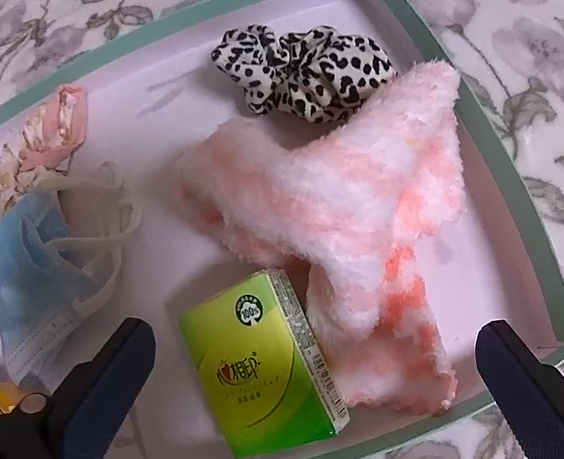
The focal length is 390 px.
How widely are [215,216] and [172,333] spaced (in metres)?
0.06

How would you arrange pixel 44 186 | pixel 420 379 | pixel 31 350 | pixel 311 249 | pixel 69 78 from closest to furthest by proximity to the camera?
pixel 311 249
pixel 420 379
pixel 31 350
pixel 44 186
pixel 69 78

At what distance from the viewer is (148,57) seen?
214mm

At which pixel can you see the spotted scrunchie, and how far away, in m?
(299, 72), 0.147 m

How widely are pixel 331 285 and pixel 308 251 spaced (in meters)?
0.01

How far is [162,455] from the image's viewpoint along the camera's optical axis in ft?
0.51

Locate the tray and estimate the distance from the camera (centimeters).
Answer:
(503,176), 14.6 centimeters

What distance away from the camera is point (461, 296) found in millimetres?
156

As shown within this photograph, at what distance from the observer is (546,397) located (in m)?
0.06

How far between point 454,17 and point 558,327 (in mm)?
190

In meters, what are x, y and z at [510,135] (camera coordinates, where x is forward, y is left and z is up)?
(0.173, -0.119, 0.048)

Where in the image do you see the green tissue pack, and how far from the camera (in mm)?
[264, 362], 131 mm

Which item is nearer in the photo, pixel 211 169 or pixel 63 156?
pixel 211 169

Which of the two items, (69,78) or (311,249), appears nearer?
(311,249)

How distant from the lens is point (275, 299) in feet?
0.43

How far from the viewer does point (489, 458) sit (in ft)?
0.44

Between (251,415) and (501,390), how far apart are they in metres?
0.09

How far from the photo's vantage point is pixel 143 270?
0.18 meters

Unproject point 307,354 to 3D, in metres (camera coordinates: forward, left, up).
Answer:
(0.129, -0.008, -0.043)

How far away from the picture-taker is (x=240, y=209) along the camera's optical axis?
106 millimetres
